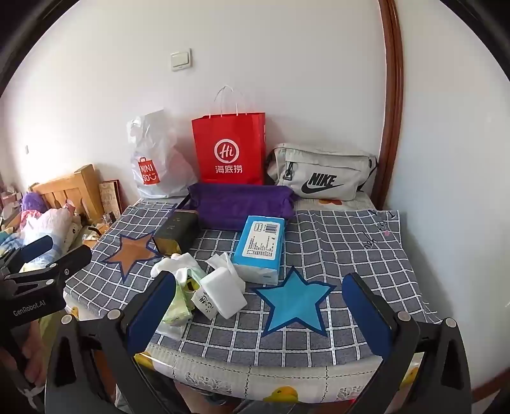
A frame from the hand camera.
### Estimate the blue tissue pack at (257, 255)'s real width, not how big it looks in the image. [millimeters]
91 mm wide.

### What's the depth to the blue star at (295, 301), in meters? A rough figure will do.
0.34 m or so.

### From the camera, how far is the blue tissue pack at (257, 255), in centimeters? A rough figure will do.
Maybe 38 cm.

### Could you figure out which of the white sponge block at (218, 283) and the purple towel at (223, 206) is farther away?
It would be the purple towel.

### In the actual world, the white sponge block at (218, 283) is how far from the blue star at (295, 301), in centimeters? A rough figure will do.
approx 15 cm

